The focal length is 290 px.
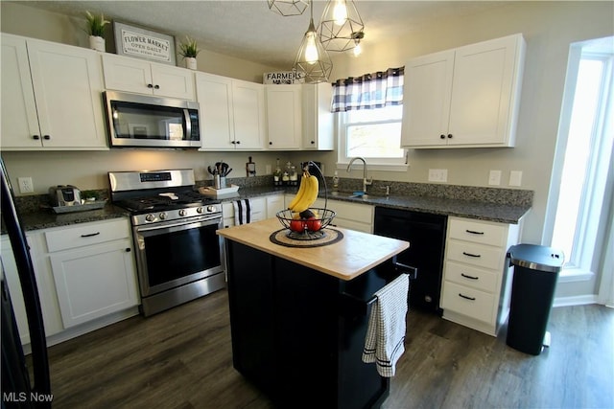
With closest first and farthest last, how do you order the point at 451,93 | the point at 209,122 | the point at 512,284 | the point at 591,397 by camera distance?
the point at 591,397, the point at 512,284, the point at 451,93, the point at 209,122

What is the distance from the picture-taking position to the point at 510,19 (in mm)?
2283

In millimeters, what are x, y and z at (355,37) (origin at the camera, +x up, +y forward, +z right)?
(849, 1457, 246)

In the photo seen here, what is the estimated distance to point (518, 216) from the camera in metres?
1.99

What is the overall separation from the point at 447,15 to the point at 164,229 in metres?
3.05

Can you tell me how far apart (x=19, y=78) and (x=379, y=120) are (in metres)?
3.07

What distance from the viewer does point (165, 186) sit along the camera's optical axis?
9.66ft

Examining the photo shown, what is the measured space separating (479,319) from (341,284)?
159 centimetres

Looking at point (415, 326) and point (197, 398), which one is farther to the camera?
point (415, 326)

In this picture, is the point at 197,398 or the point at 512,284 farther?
the point at 512,284

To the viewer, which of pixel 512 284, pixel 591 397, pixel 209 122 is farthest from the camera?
pixel 209 122

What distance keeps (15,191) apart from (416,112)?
10.9 ft

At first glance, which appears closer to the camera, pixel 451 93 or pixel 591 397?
pixel 591 397

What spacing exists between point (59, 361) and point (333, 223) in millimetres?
2385

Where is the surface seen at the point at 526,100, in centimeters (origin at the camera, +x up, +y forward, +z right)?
(82, 225, 172)

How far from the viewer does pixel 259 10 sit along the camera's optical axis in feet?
7.57

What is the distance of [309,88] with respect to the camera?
3404 mm

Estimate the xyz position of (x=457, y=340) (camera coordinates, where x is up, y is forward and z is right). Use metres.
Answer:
(-0.99, 2.09, 1.10)

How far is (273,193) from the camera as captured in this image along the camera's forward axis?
11.0 ft

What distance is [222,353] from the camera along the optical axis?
200cm

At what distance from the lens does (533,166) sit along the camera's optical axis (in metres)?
2.27

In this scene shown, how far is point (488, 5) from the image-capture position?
89.9 inches

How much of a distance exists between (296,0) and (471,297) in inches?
88.1
